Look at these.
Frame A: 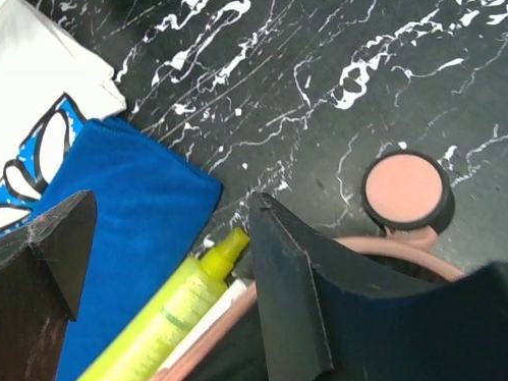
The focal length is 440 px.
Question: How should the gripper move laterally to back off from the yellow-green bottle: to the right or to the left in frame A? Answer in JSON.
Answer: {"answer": "right"}

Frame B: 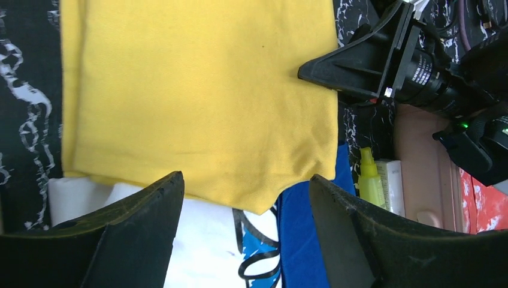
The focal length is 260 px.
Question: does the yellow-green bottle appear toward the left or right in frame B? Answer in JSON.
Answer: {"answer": "right"}

